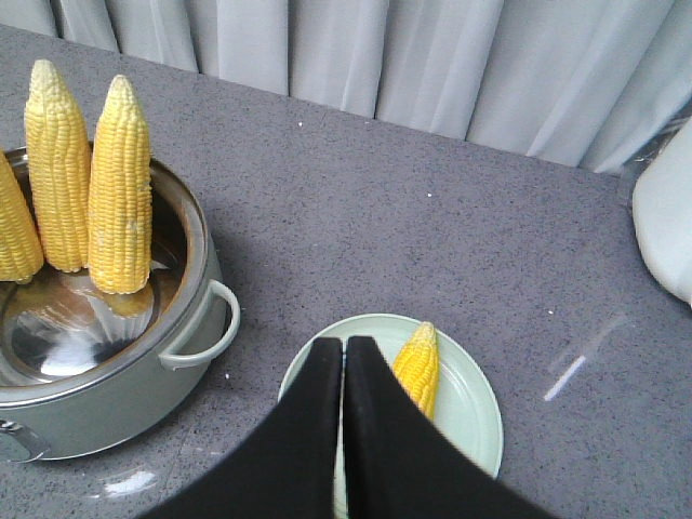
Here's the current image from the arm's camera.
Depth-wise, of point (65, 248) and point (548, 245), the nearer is point (65, 248).
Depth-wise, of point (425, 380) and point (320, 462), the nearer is point (320, 462).
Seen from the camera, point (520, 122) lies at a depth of 68.9 cm.
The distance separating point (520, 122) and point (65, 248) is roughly 54.0 cm.
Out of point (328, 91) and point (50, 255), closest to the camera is point (50, 255).
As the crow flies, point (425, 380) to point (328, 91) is 43.0 cm.
